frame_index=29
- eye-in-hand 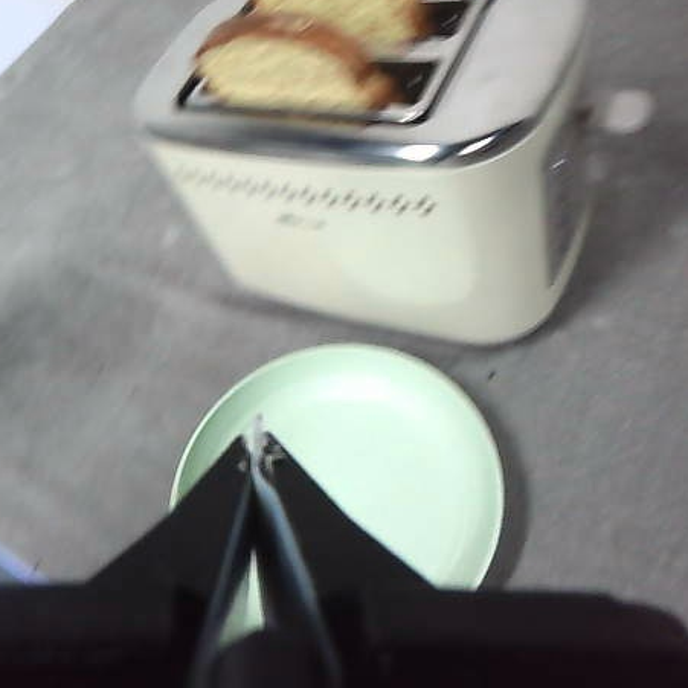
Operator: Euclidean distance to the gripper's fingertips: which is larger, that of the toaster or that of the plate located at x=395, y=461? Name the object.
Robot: The plate
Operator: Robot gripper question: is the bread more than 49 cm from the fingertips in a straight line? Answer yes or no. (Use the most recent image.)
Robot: No
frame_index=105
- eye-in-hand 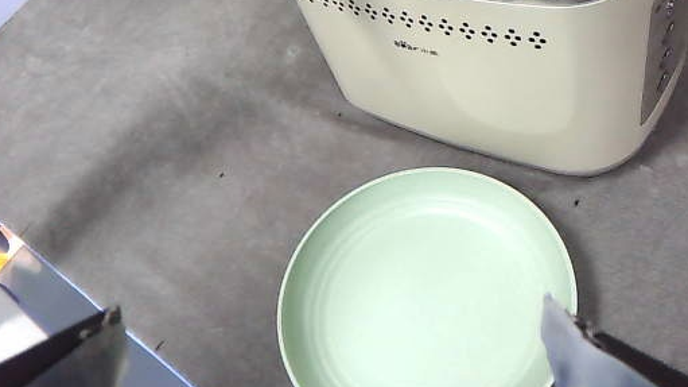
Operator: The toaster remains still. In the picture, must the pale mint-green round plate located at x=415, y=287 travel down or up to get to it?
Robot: Up
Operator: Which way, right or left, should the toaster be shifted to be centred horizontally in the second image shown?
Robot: Left
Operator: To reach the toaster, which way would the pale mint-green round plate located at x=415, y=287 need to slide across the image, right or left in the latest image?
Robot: Right
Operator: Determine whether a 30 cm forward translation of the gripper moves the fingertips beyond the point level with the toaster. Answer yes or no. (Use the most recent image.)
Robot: Yes
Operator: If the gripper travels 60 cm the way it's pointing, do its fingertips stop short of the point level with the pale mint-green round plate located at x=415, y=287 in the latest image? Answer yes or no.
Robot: No
